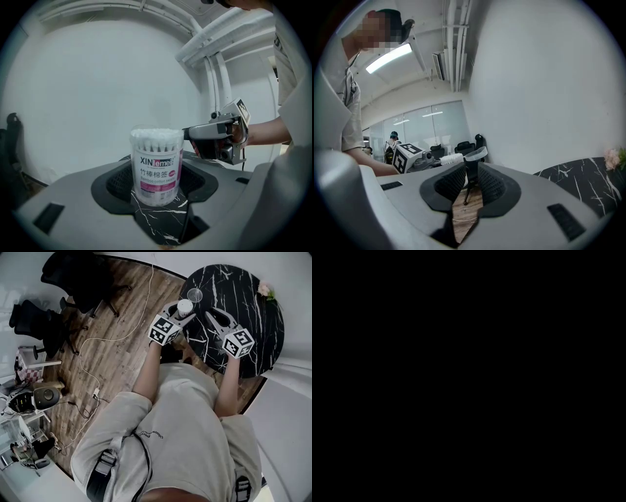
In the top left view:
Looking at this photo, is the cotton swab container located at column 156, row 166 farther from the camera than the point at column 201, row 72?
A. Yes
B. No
B
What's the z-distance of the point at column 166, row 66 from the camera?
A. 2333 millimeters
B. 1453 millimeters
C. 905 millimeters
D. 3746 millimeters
C
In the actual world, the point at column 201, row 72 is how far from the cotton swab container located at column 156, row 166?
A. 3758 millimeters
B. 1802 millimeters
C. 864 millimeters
B
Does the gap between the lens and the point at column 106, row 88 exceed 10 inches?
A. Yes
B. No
A
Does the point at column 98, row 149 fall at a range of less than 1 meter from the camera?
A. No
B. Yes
B
